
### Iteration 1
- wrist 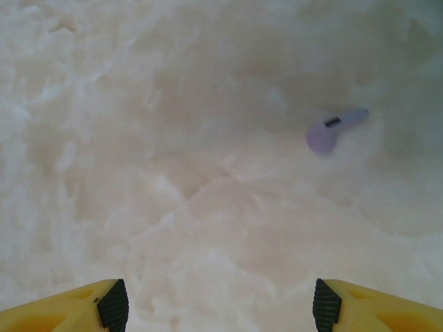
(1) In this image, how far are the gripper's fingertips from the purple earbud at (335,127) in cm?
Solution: About 11.1 centimetres.

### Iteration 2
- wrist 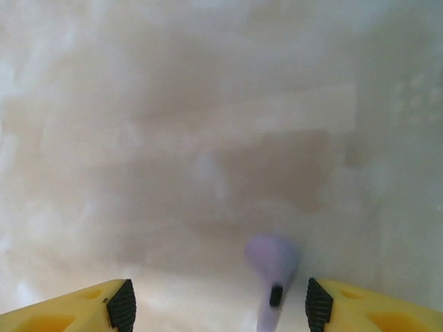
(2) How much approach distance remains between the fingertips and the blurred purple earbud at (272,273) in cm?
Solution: 0.5 centimetres in the pointing direction.
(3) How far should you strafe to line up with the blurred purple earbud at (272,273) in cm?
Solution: About 1.6 centimetres right, I think.
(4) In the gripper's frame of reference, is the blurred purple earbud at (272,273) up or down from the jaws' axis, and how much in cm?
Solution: 0.4 centimetres up in the wrist view.
